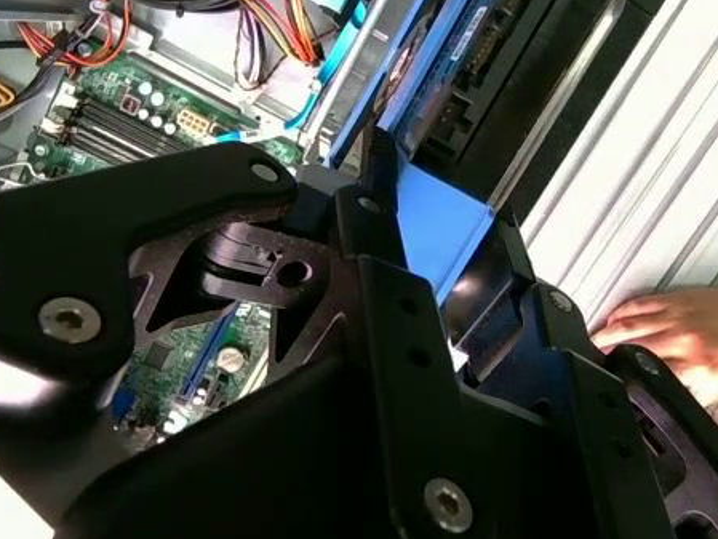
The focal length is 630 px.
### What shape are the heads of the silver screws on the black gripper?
Round

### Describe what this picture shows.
A black robotic gripper is held over an opened computer case with a green circuit board, coloured cables and blue parts, while a person's hand rests at the right edge.

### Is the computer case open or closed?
The computer case is open, with its circuit board and cables exposed.

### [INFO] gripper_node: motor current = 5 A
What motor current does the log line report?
The log line reports a motor current of 5 A.

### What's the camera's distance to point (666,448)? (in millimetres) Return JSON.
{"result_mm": 108}

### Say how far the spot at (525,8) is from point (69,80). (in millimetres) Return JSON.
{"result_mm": 355}

